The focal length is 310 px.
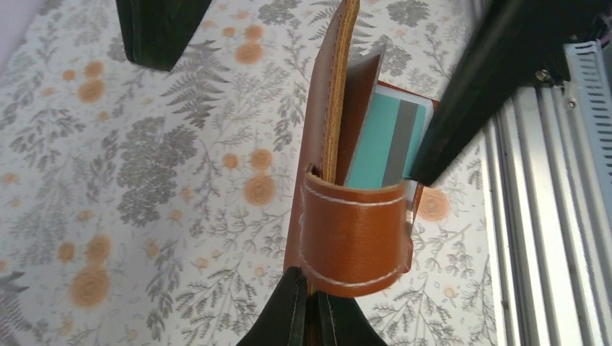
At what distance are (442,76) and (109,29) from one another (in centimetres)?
52.1

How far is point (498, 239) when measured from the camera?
1.119ft

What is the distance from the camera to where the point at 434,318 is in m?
0.317

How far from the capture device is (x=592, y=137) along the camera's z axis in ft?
1.219

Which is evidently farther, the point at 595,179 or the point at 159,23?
the point at 595,179

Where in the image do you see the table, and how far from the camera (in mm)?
(143, 179), 397 mm

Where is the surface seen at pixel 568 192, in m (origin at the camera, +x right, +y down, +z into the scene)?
(0.297, 0.023, 0.351)

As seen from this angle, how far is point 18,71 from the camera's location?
48.1cm

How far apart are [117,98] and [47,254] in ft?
0.733

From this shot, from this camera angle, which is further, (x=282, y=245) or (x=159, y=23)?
(x=282, y=245)

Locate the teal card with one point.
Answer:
[378,144]

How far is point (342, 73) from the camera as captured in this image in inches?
2.86

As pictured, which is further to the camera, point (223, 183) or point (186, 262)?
point (223, 183)

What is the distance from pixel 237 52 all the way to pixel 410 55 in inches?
9.93

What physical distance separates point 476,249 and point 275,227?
0.736 ft

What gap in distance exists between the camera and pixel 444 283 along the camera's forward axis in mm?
329

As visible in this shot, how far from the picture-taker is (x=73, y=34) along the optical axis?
1.650 feet

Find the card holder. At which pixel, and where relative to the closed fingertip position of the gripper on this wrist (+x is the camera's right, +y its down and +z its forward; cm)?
[354,238], offset (0.7, -2.2, -3.5)

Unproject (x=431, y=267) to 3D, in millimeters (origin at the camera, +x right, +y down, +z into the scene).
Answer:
(134, 103, 335)

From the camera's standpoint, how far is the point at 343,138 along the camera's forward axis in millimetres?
80
